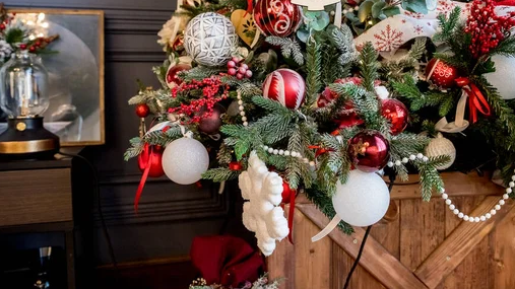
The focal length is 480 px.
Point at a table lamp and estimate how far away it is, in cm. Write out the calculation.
Pixel: (24, 110)
Endpoints: (22, 51), (25, 158)
Apparent span = √((25 − 22)² + (158 − 51)²) = 107 px
Physical span ≈ 26.6 cm
Depth = focal length × physical span ÷ apparent span = 480 × 26.6 ÷ 107 = 119.3 cm
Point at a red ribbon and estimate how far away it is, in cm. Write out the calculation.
Pixel: (143, 179)
Endpoints: (134, 211), (152, 147)
Apparent span = √((152 − 134)² + (211 − 147)²) = 66 px
Physical span ≈ 11.9 cm
Depth = focal length × physical span ÷ apparent span = 480 × 11.9 ÷ 66 = 86.5 cm
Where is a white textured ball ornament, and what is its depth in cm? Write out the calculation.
Pixel: (362, 199)
Endpoints: (341, 217), (383, 179)
Apparent span = √((383 − 341)² + (217 − 179)²) = 57 px
Physical span ≈ 7.8 cm
Depth = focal length × physical span ÷ apparent span = 480 × 7.8 ÷ 57 = 65.7 cm
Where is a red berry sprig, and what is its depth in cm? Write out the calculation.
Pixel: (489, 25)
Endpoints: (472, 55), (495, 5)
Apparent span = √((495 − 472)² + (55 − 5)²) = 55 px
Physical span ≈ 8.2 cm
Depth = focal length × physical span ÷ apparent span = 480 × 8.2 ÷ 55 = 71.6 cm
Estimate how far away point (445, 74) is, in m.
0.773
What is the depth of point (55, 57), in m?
1.356
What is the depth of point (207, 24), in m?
0.822
